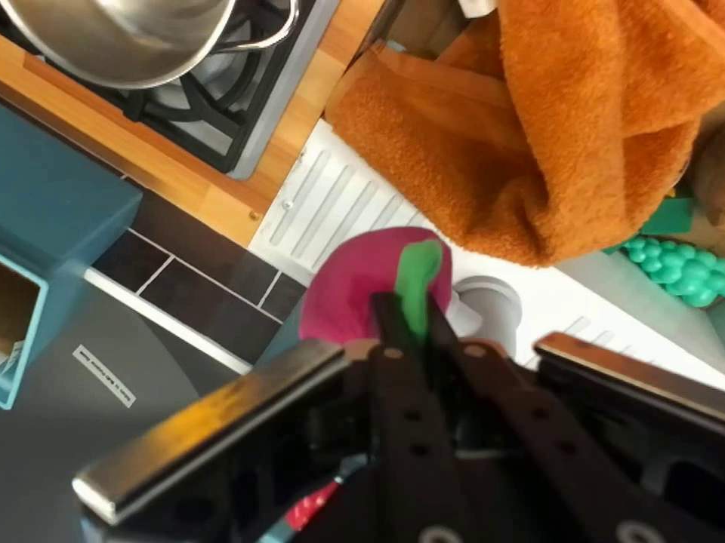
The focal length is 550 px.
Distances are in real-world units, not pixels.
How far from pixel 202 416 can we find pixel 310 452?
2.1 cm

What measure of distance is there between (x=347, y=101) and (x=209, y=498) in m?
0.265

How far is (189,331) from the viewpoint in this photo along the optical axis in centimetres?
30.9

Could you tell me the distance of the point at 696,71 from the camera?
27.4 cm

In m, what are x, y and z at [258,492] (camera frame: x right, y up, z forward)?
(-0.016, -0.035, 0.086)

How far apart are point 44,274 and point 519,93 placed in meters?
0.246

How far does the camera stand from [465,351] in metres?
0.129

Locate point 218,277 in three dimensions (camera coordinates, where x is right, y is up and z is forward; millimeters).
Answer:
(-93, -4, 351)

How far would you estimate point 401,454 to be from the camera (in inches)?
3.42

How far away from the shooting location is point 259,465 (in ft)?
0.292

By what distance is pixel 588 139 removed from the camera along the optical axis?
0.264 metres

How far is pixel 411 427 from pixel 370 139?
0.244m

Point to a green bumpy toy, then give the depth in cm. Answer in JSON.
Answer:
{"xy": [679, 268], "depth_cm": 39.1}

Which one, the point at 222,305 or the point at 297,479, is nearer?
the point at 297,479

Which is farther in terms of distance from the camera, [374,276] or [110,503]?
[374,276]

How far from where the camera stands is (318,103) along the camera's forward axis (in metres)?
0.325

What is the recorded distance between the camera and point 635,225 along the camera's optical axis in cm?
29.4

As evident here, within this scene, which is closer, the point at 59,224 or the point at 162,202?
the point at 59,224
